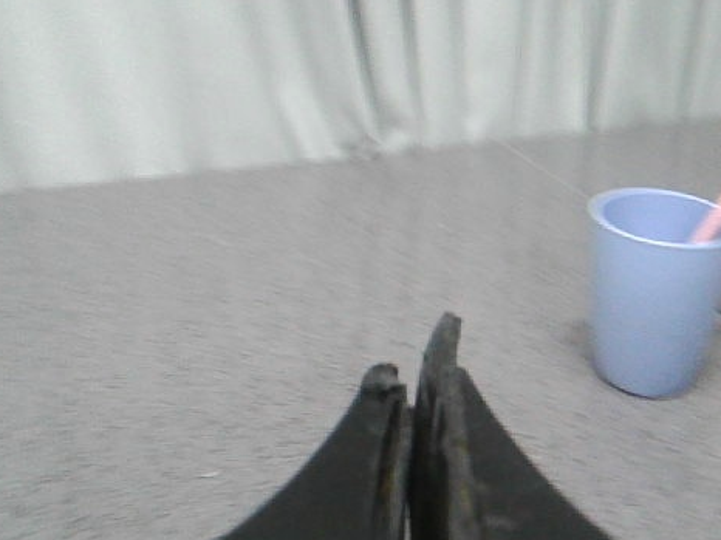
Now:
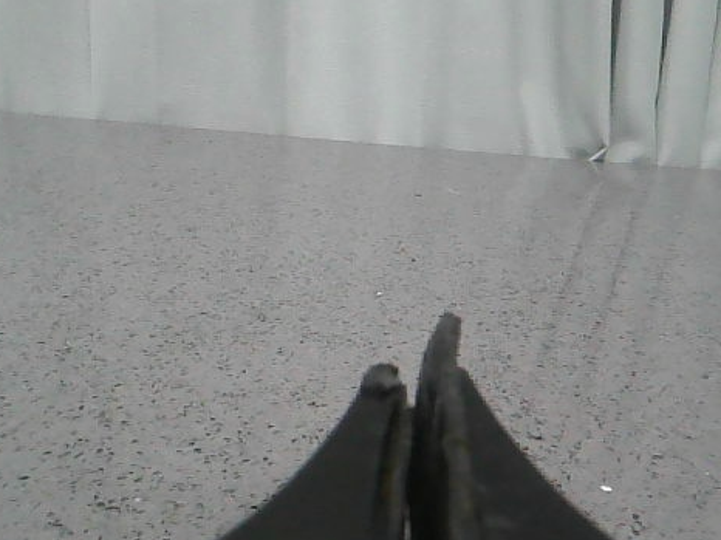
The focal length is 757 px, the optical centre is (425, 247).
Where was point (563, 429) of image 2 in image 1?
out of view
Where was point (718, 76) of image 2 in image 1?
[467, 51]
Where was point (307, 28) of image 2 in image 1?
[18, 68]
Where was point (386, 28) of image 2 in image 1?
[112, 55]
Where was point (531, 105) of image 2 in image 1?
[290, 109]
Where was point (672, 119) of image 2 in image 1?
[431, 100]
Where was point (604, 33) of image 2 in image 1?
[348, 29]
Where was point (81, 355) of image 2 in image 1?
out of view
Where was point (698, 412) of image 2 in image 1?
hidden
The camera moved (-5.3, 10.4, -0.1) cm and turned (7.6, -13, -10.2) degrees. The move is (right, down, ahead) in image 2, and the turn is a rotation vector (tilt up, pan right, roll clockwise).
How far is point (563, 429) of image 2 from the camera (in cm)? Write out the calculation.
Same point in image 1: out of view, so can't triangulate
Depth ~ 30.9 cm
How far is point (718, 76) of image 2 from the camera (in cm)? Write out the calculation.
Same point in image 1: (467, 51)
Lens distortion: small
Without the rotation = (467, 51) rotated by (-7.6, 13, 10.2) degrees = (667, 175)
Parallax in y = 175 - 76 = 99 px
Pixels from centre = 175 - 247 = -72 px
Depth = (focal length * move down - pixels from centre * move ahead) / parallax = (757 * 10.4 - (-72) * (-0.1)) / 99 = (7872.8 - 7.2) / 99 = 7865.6 / 99 = 79.5 cm
